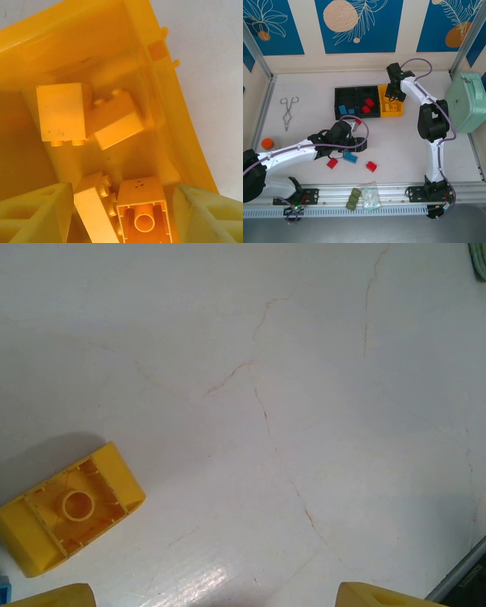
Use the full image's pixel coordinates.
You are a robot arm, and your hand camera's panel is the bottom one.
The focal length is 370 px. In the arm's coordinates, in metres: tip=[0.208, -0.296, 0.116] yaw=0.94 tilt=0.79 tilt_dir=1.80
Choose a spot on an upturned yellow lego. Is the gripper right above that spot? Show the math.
Upturned yellow lego: at (63, 508)
Where the gripper would land: (101, 561)
Error right in the picture ≈ -0.022 m
Error up in the picture ≈ 0.025 m
Picture right, in the arm's axes = (cos(yaw), sin(yaw)) = (cos(0.94), sin(0.94)) = (0.590, 0.808)
Picture up, in the arm's axes = (-sin(yaw), cos(yaw)) = (-0.808, 0.590)
Move = error right × picture right + error up × picture up = -0.022 × (0.590, 0.808) + 0.025 × (-0.808, 0.590) = (-0.033, -0.003) m
Target = tip + move = (0.208, -0.296) + (-0.033, -0.003) = (0.175, -0.299) m
Length of the move = √((-0.033)² + (-0.003)²) = 0.033 m
Lined up (within 0.02 m)? 0.033 ≥ 0.02, so no
